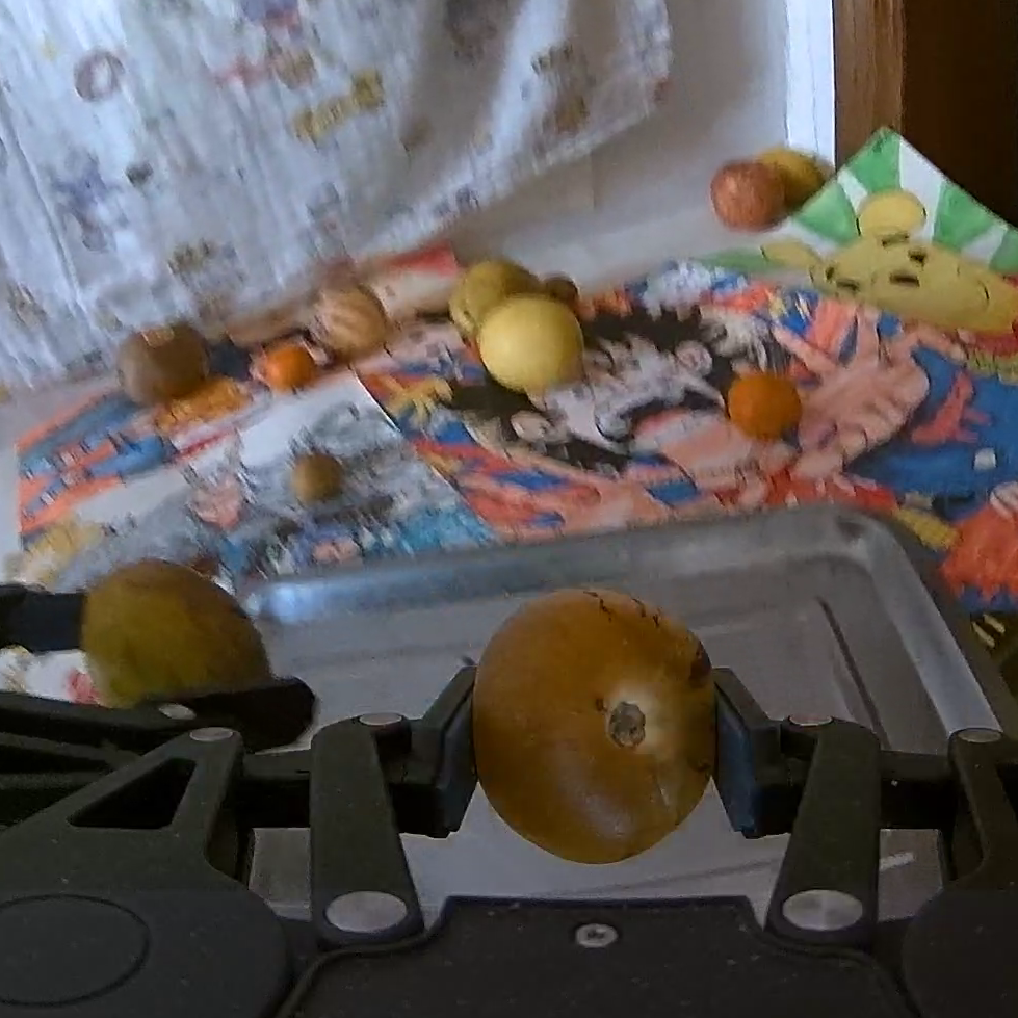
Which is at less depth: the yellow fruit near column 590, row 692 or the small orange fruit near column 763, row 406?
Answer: The yellow fruit.
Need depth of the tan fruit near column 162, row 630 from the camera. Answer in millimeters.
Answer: 182 mm.
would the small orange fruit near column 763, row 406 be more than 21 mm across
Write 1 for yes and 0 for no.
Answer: 1
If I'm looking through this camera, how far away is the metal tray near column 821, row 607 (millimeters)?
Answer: 294 mm.
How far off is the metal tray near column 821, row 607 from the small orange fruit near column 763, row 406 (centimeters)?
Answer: 12.7 cm.
